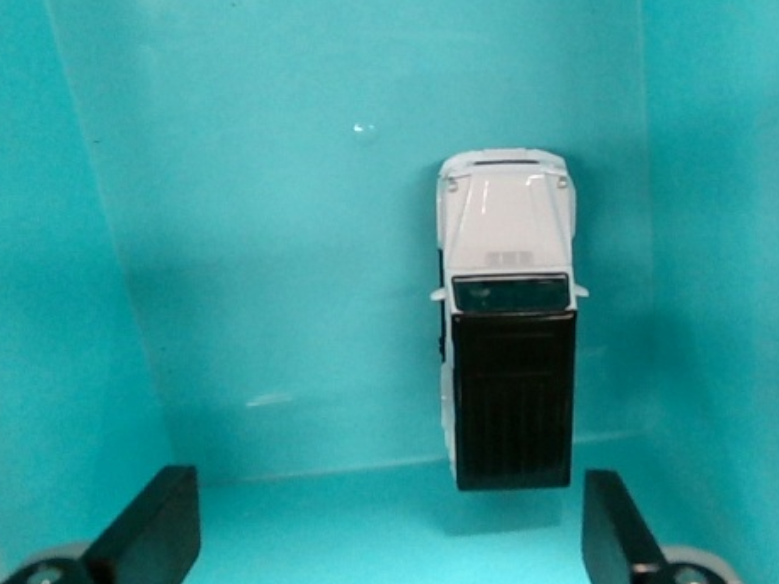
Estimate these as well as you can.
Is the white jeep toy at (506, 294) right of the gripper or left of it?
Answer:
right
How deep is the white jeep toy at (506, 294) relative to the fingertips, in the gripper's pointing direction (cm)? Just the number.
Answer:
7.0
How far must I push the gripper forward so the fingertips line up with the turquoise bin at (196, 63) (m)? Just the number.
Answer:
0.098
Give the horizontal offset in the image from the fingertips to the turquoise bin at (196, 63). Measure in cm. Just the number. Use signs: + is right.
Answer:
-8.0
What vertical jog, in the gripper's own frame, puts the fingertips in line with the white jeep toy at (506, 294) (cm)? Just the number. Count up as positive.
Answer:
3.5
